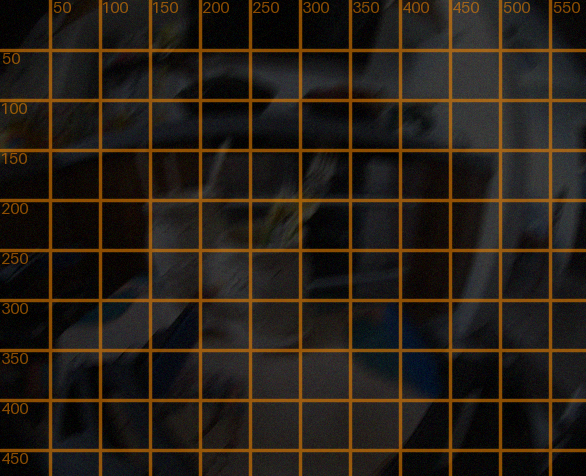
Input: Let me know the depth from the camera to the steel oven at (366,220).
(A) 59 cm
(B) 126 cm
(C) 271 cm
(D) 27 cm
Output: A
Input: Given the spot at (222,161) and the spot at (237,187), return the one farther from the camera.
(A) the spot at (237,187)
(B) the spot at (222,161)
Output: A
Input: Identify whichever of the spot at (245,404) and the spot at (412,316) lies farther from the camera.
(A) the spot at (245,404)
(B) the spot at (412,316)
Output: B
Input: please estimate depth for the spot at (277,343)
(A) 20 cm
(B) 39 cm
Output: A
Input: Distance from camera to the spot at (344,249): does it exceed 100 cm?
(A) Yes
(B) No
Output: B
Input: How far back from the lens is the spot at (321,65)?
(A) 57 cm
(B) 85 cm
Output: B
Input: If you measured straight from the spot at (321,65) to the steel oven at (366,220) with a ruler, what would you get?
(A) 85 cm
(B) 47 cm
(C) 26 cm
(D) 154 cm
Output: A
